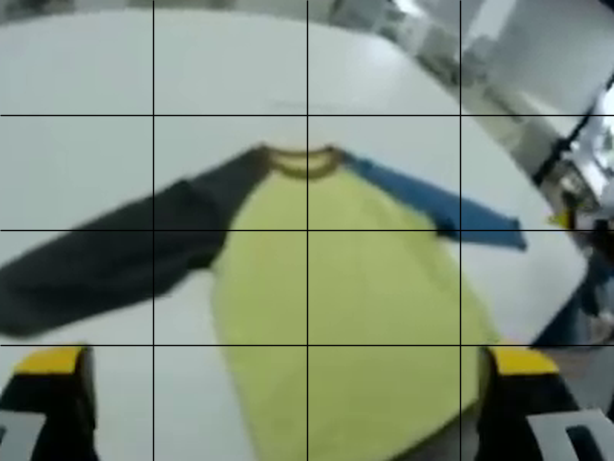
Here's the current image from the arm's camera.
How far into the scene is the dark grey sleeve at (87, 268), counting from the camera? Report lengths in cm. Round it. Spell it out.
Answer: Twenty-eight centimetres.
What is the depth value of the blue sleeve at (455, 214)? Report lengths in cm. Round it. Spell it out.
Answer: Fifty-six centimetres.
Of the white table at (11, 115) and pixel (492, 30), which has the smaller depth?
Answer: The white table at (11, 115).
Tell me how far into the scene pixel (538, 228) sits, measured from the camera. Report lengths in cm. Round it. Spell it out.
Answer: Sixty-six centimetres.
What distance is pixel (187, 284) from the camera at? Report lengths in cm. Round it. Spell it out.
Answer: Thirty-two centimetres.
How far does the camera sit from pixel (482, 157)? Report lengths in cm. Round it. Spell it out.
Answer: Seventy-seven centimetres.
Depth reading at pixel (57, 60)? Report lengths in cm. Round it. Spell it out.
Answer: Forty-seven centimetres.
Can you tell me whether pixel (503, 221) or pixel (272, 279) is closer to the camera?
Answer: Pixel (272, 279).
